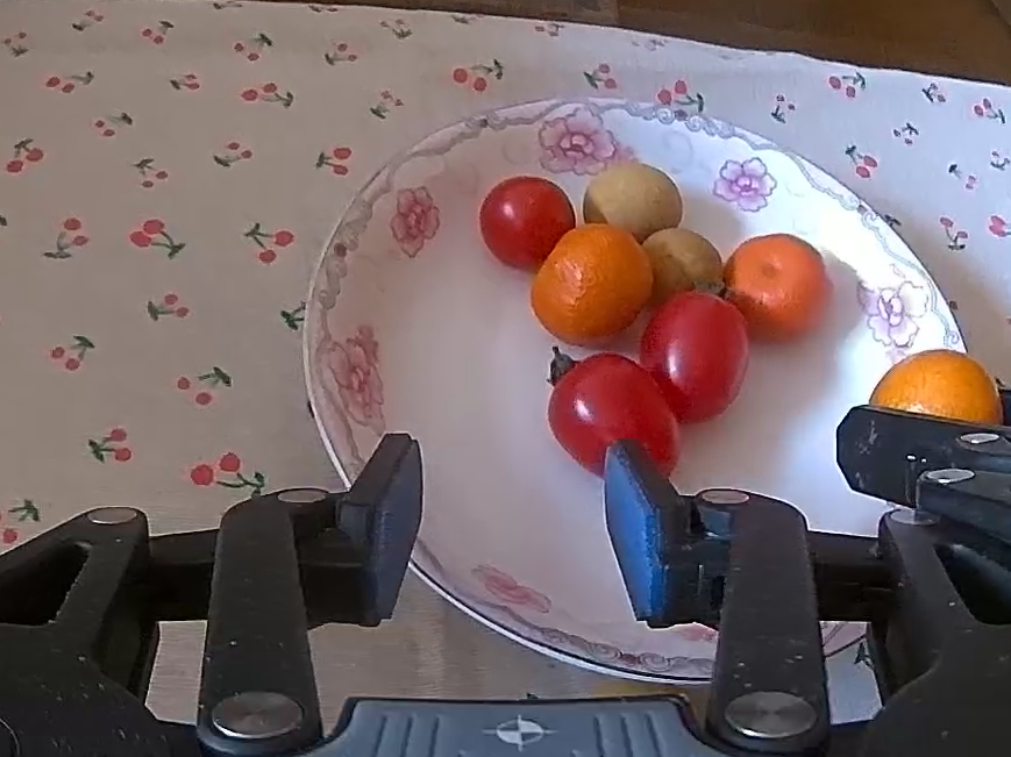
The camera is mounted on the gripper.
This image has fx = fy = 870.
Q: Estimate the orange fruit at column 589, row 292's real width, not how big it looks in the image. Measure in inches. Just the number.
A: 1.1
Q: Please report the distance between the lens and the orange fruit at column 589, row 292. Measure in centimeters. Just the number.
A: 23.4
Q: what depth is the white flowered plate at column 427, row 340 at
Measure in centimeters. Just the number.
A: 24.0
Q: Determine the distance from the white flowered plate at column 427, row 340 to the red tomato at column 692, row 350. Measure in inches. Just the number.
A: 2.8
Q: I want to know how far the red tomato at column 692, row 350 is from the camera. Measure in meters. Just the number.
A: 0.226
